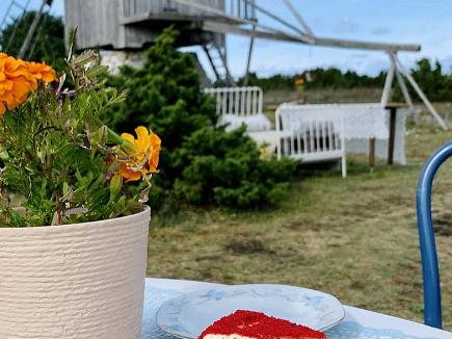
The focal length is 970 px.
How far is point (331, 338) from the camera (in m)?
0.851
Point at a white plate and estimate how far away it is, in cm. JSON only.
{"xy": [251, 300], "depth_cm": 89.7}
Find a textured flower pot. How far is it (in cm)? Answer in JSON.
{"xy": [61, 305], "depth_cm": 78.2}
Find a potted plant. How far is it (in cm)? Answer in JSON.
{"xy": [56, 226], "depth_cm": 77.3}
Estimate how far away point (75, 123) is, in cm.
77.9
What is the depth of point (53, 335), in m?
0.785
